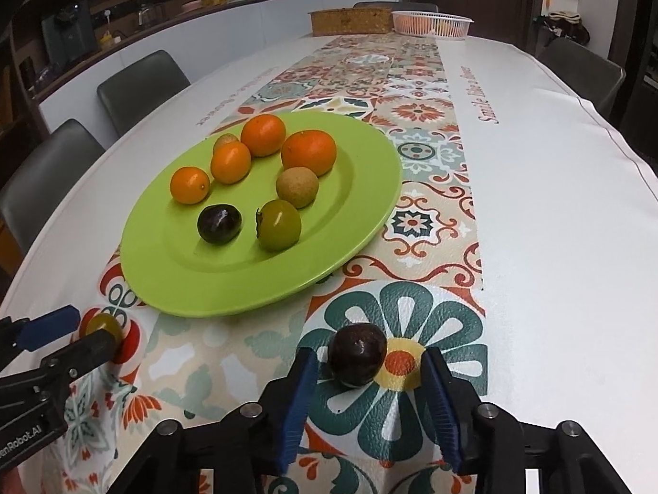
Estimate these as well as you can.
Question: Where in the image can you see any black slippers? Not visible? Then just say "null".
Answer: null

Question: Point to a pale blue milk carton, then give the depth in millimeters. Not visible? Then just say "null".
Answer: null

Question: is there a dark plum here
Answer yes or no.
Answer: yes

